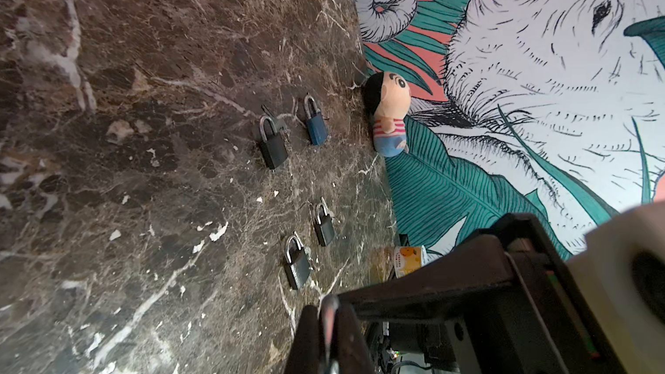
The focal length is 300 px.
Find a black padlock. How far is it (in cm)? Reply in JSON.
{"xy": [298, 267], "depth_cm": 31.5}
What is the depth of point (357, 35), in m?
0.69
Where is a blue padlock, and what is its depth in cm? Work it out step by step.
Location: (316, 126)
Opposite edges: (306, 95), (322, 143)
Span in the image = sqrt((322 - 306)^2 + (143 - 95)^2) = 51 px
Real span ≈ 6.9 cm
Distance from the camera = focal length * real span / span in the image = 300 * 6.9 / 51 = 40.6 cm
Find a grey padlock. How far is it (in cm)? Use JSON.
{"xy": [324, 229], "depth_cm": 38.5}
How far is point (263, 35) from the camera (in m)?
0.34
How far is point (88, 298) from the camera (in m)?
0.16
